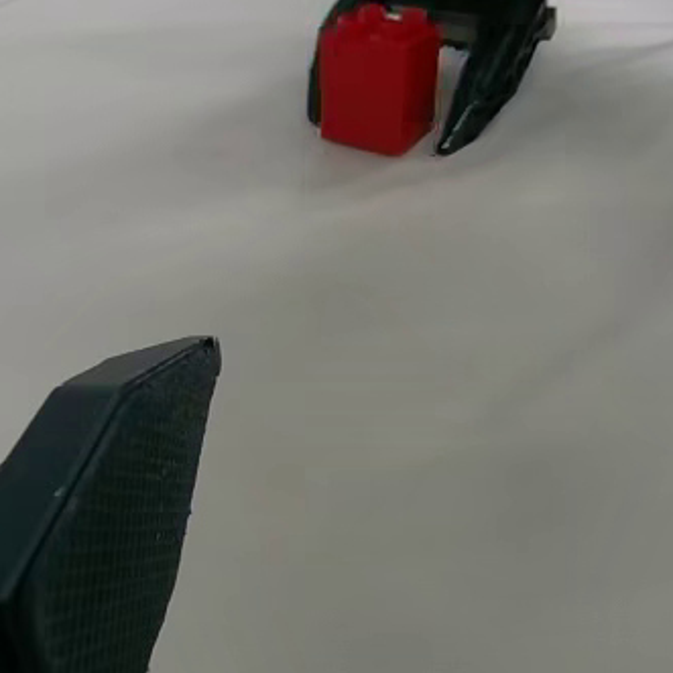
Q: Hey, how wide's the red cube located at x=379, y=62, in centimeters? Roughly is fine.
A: 4 cm.
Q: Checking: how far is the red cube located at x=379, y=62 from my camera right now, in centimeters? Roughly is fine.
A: 27 cm.
